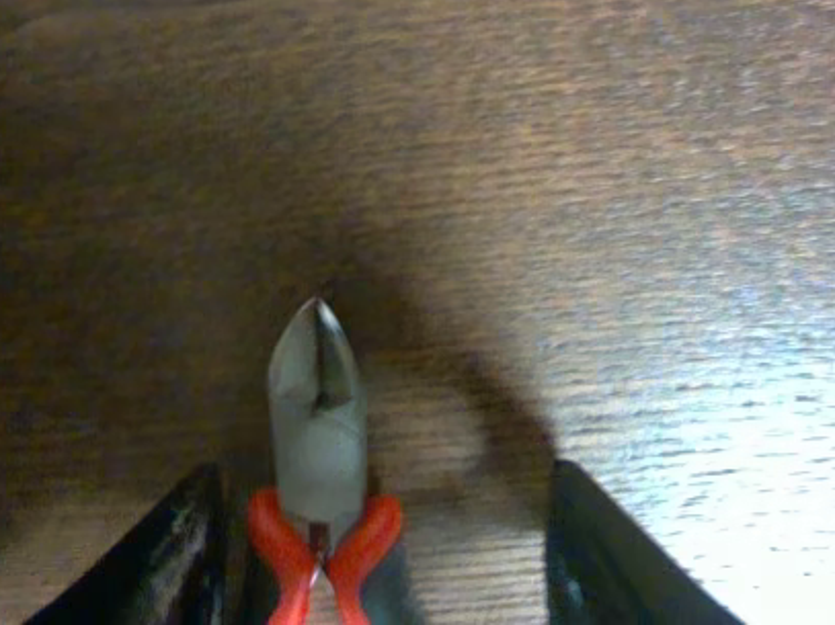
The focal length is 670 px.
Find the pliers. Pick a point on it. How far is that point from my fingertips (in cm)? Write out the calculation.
Where the fingertips would meet: at (392, 498), depth ≈ 9.5 cm
Pliers: at (325, 529), depth ≈ 9.2 cm
Ahead = object depth − fingertip depth = 9.2 − 9.5 = -0.3 cm
Right of the fingertips ≈ -0.9 cm
Down from the fingertips ≈ 0.4 cm
Distance = √(ahead² + right² + down²) = √((-0.3)² + (-0.9)² + 0.4²) = 1.0 cm
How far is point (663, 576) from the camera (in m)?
0.064
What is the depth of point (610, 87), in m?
0.089
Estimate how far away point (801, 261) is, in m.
0.091
